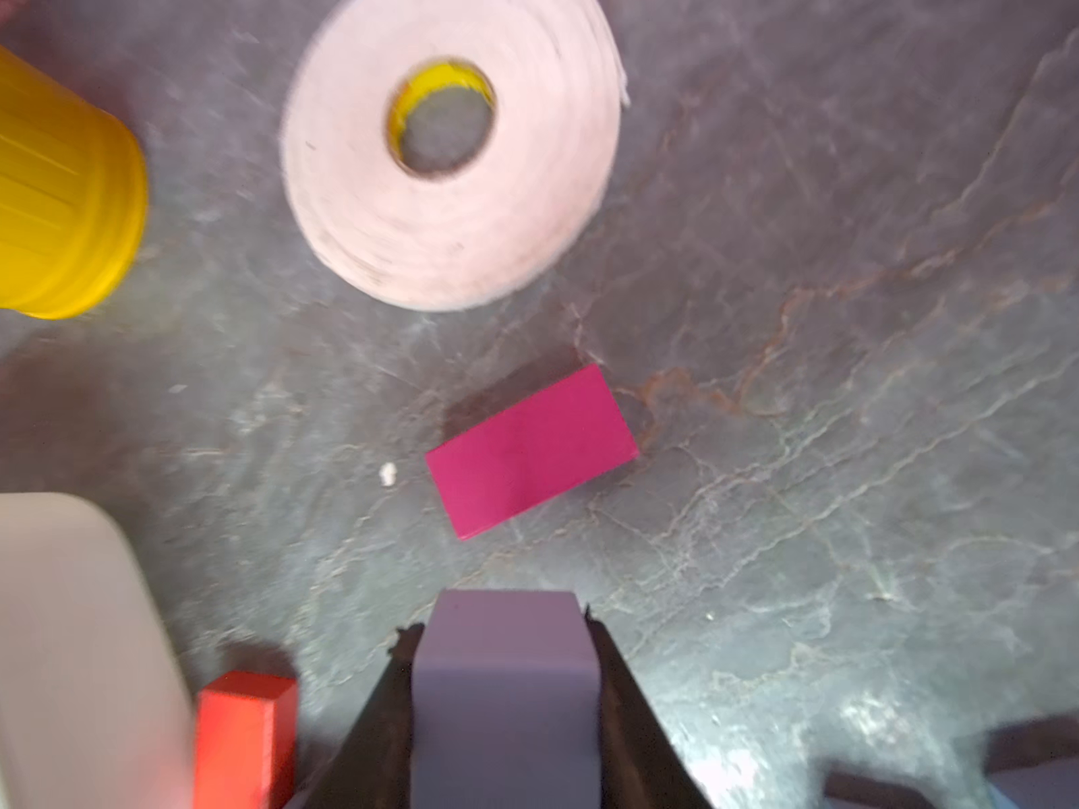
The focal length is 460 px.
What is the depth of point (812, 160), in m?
0.141
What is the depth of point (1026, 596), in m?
0.120
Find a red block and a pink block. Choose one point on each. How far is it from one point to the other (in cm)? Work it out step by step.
Red block: at (246, 720), depth ~ 15.0 cm
Pink block: at (561, 436), depth ~ 13.6 cm
Gap across the image ~ 13.5 cm
Depth gap = 15.0 - 13.6 = 1.4 cm
Straight-line distance = sqrt(gap across the image**2 + depth gap**2) = sqrt(13.5**2 + 1.4**2) = 13.6 cm
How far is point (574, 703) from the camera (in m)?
0.072
